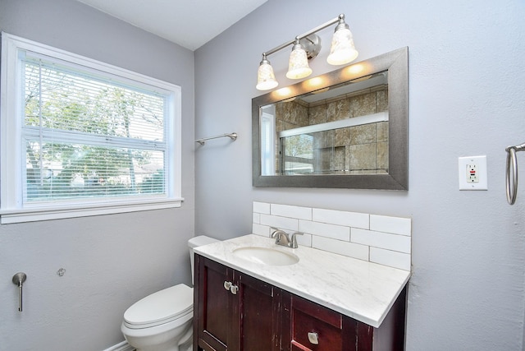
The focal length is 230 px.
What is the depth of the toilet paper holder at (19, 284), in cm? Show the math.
Endpoints: (23, 272), (18, 311)
True size: about 22.0 cm
Size in pixels = sqrt((23 - 18)^2 + (311 - 272)^2) = 39 px
Depth = focal length * true size / size in pixels = 230 * 22.0 / 39 = 129.7 cm
